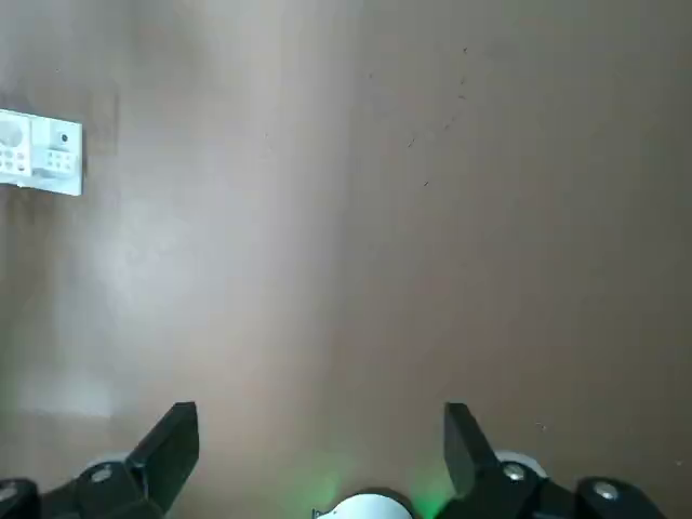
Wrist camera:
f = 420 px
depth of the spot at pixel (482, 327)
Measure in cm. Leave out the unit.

59.8

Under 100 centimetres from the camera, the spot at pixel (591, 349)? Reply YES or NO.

YES

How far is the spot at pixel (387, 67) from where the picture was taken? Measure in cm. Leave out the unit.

52.8

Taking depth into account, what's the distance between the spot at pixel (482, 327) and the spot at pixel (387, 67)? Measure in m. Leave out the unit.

0.375

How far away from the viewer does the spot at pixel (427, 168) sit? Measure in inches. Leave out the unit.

21.8

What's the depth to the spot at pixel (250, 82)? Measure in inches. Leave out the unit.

21.3

